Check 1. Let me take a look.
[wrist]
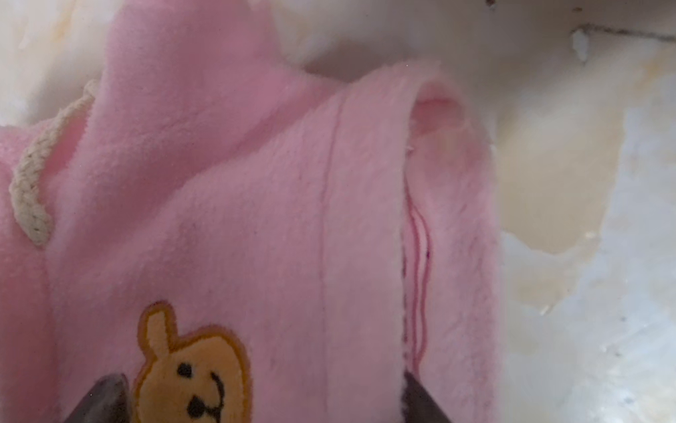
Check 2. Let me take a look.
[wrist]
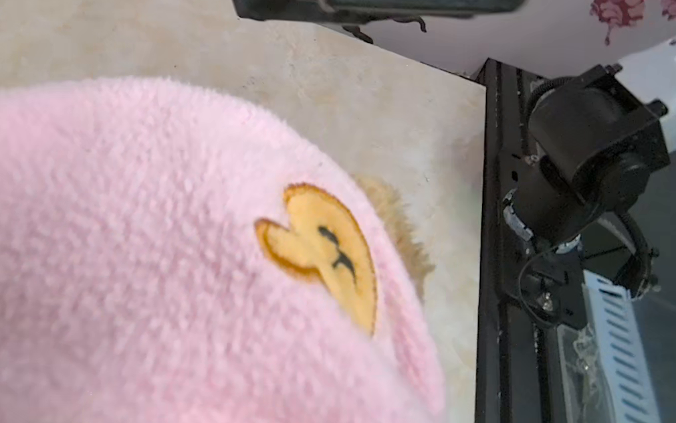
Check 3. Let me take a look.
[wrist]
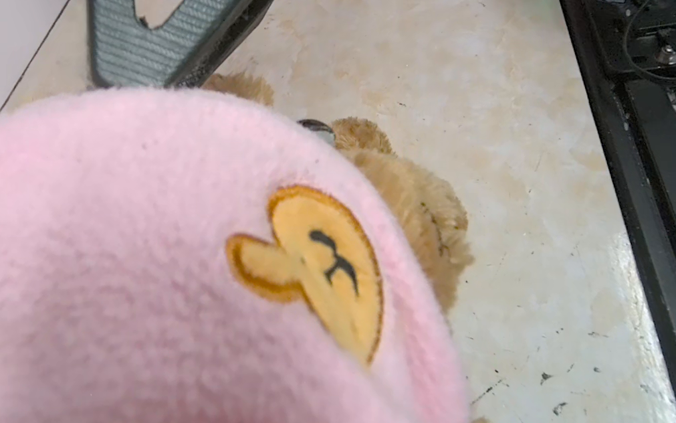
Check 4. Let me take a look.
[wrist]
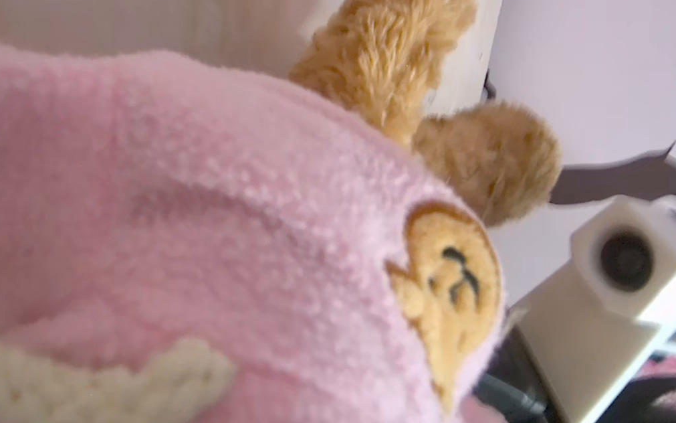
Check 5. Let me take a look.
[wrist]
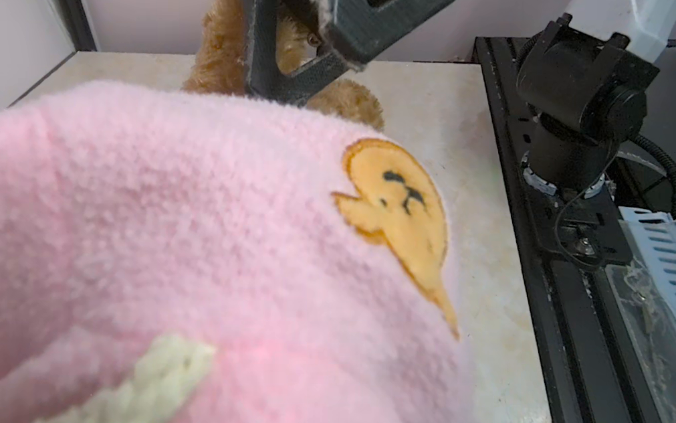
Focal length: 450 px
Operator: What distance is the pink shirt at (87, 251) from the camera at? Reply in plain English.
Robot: The range from the camera to the pink shirt at (87, 251) is 5.5 centimetres.
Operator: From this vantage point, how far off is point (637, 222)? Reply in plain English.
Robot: The estimated depth of point (637, 222) from the camera is 47.5 centimetres.
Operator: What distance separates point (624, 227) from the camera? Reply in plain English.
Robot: The camera sees point (624, 227) at a depth of 46.9 centimetres.
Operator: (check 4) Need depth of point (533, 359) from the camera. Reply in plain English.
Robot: Point (533, 359) appears at a camera distance of 22.1 centimetres.
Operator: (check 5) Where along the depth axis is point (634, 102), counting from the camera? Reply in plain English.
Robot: The distance between the lens and point (634, 102) is 40.3 centimetres.
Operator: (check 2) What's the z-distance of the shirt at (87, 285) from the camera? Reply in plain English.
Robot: The photo places the shirt at (87, 285) at a depth of 5.7 centimetres.
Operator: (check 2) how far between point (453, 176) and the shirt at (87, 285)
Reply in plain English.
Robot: A string stretched from point (453, 176) to the shirt at (87, 285) would measure 49.5 centimetres.
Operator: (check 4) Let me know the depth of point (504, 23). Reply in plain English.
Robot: Measured from the camera, point (504, 23) is 70.5 centimetres away.
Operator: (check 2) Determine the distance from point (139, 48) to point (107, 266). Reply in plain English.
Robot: distance from point (139, 48) to point (107, 266) is roughly 54.0 centimetres
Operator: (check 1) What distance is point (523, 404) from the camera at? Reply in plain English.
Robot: Point (523, 404) has a depth from the camera of 12.7 centimetres.
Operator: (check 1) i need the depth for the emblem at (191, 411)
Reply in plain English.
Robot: The emblem at (191, 411) is at a depth of 9.8 centimetres.
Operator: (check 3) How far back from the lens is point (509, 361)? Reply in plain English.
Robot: The photo places point (509, 361) at a depth of 29.9 centimetres.
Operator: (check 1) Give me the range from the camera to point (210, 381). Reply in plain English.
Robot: The camera is separated from point (210, 381) by 9.7 centimetres.
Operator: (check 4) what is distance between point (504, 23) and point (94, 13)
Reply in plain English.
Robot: The distance separating point (504, 23) and point (94, 13) is roughly 71.0 centimetres.
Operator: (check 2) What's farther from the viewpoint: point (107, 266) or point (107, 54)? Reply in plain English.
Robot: Of point (107, 266) and point (107, 54), the more remote from the camera is point (107, 54).
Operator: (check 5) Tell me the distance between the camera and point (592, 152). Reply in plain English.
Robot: By my estimate, point (592, 152) is 44.3 centimetres from the camera.
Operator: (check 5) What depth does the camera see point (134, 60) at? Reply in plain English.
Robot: Point (134, 60) sits 71.7 centimetres from the camera.
